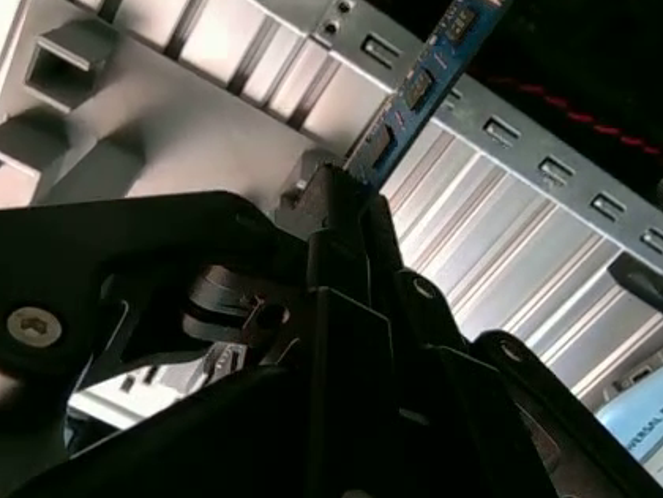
- Is the point at <16, 182> out past 6 in from the camera? (Y/N)
- Y
- Do you think the grey plate at pixel <160, 62> or the memory stick at pixel <438, 57> is closer to the camera? Answer in a sentence.
- The nearer one is the memory stick.
- Who's farther from the camera here, the point at <583, 51> or the point at <573, 211>? Answer in a sentence.
- The point at <583, 51> is further away.
- In this picture, how far from the camera is the point at <169, 176>? Answer in a sentence.
- I'd estimate 14.7 in.
